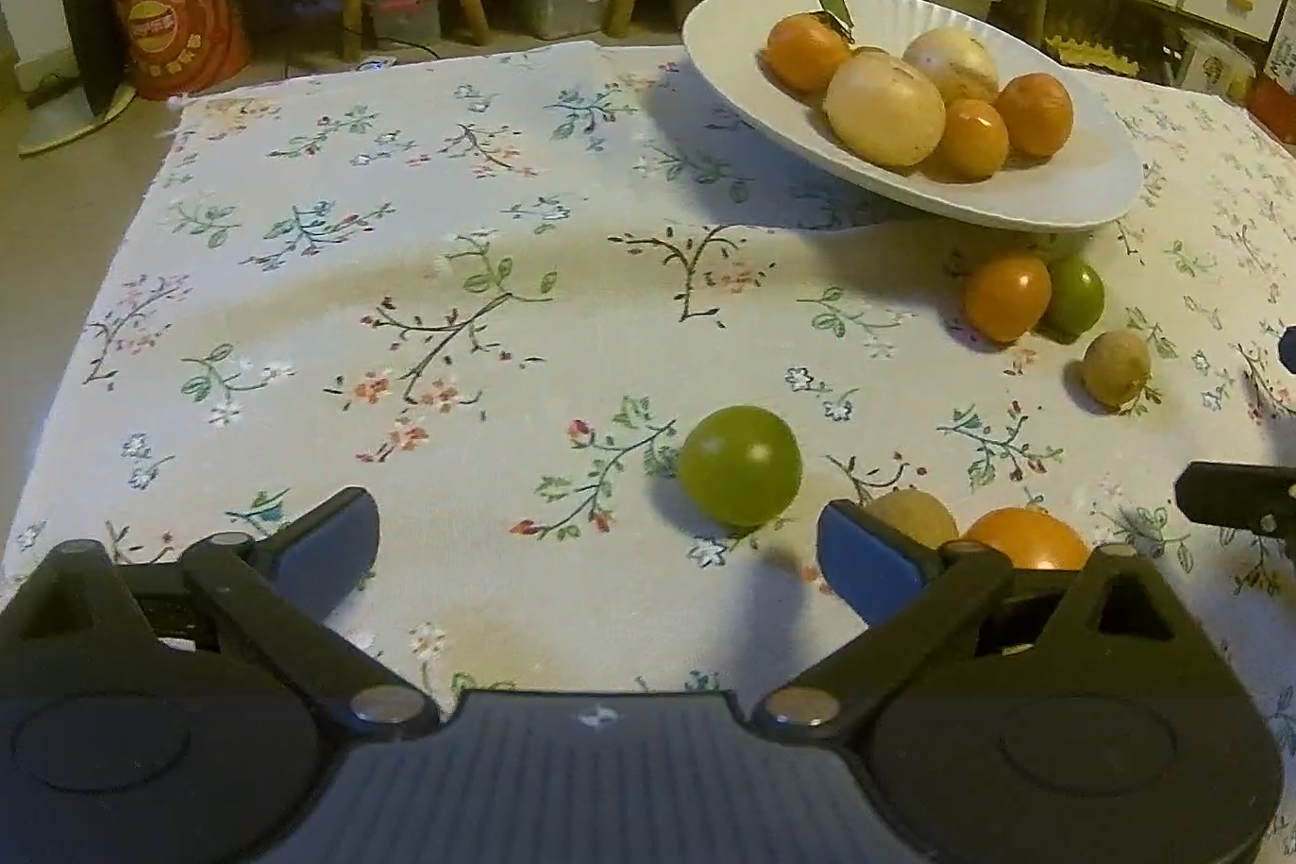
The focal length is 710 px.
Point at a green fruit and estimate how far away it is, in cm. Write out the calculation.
Pixel: (741, 461)
Edge pixels: (703, 420), (782, 511)
Span in pixels = √((782 - 703)² + (511 - 420)²) = 121 px
Actual span ≈ 2.9 cm
Depth = focal length · actual span / span in pixels = 710 · 2.9 / 121 = 17.0 cm
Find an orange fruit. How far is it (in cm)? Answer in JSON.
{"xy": [1008, 291], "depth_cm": 20.2}
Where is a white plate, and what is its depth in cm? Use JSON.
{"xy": [1087, 184], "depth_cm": 23.2}
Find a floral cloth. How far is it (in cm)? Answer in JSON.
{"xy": [474, 291], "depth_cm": 21.7}
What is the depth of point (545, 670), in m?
0.143
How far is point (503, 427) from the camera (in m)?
0.189
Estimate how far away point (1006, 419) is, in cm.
19.2
